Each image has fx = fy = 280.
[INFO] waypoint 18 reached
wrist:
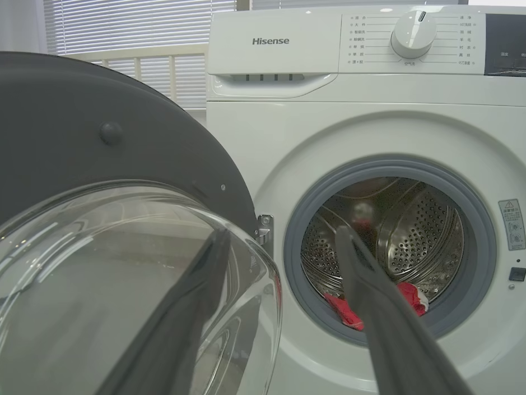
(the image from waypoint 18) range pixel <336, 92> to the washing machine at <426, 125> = 13.6 cm.
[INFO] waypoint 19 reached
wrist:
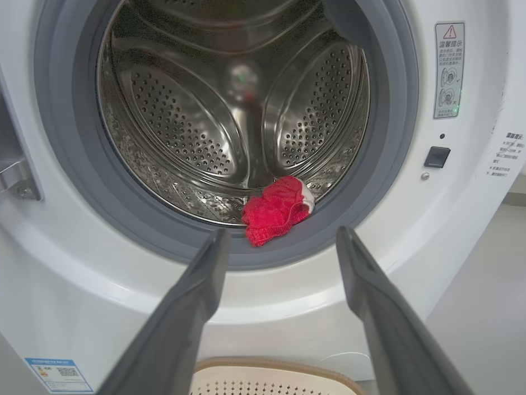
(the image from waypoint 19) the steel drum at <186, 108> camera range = 57.3 cm.
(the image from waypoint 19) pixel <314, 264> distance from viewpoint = 33.9 cm.
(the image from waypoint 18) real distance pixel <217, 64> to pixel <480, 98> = 36.6 cm.
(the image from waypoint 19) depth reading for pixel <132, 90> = 52.5 cm.
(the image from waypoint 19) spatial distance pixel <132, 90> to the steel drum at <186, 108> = 10.2 cm.
